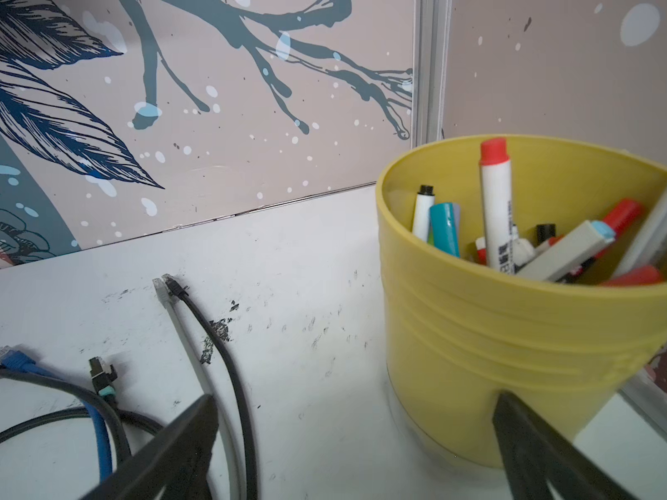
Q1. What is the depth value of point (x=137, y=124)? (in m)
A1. 0.408 metres

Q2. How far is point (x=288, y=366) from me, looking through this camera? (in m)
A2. 0.236 metres

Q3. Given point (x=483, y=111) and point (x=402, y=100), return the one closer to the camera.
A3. point (x=483, y=111)

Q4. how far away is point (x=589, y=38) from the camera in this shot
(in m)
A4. 0.205 metres

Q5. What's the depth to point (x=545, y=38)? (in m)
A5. 0.240 metres

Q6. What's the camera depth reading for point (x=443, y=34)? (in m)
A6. 0.376 metres

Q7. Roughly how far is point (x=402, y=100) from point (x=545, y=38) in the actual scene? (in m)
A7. 0.233 metres

